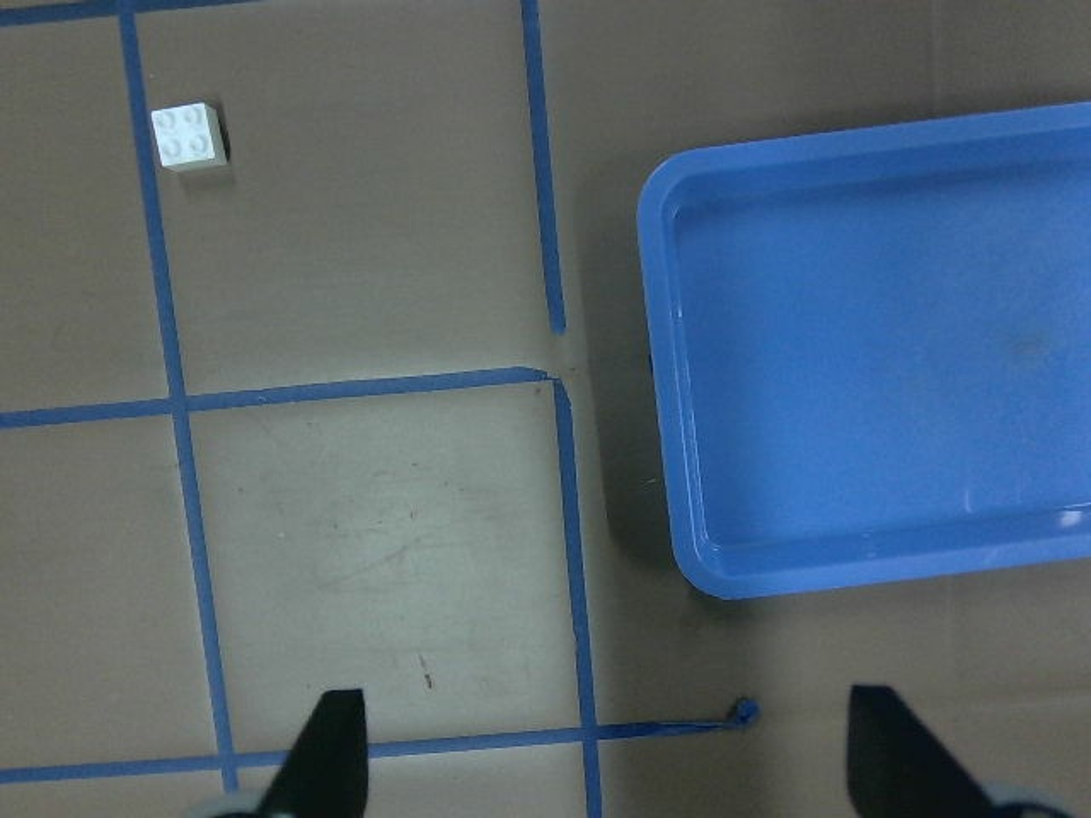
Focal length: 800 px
Any idea how wide the white block is? Give it in centimetres.
Answer:
About 3.6cm, judging by the image.
What distance is the white block from the camera at? Give it in centimetres.
Answer:
Roughly 45.1cm from the viewpoint.
